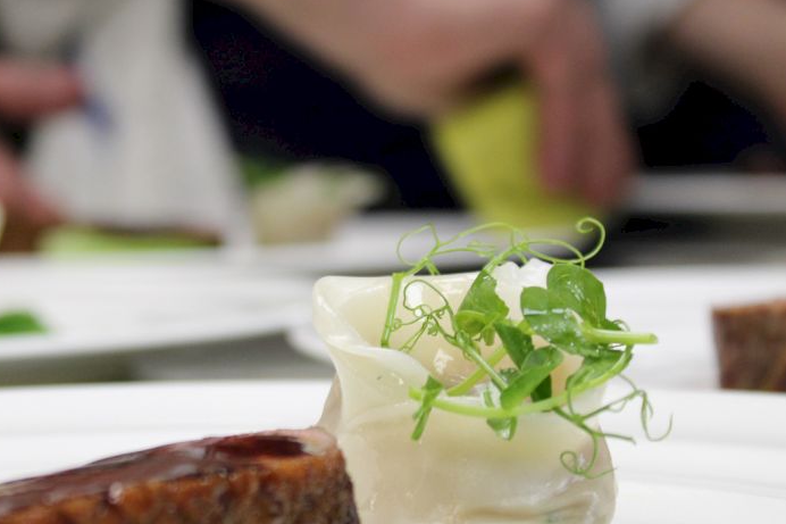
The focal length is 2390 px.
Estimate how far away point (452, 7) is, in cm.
90.2
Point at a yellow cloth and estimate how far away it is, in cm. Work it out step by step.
Position in the image: (500, 160)
Opposite edges: (465, 105), (546, 227)
Span in the image = sqrt((546 - 465)^2 + (227 - 105)^2) = 146 px
Physical span: about 5.8 cm
Depth = focal length * physical span / span in the image = 2390 * 5.8 / 146 = 94.9 cm
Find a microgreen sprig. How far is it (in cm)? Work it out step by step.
Position in the image: (517, 340)
Opposite edges: (391, 275), (667, 431)
Span in the image = sqrt((667 - 391)^2 + (431 - 275)^2) = 317 px
Physical span: about 4.0 cm
Depth = focal length * physical span / span in the image = 2390 * 4.0 / 317 = 30.2 cm
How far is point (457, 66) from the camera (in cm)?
91.5
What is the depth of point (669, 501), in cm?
32.2
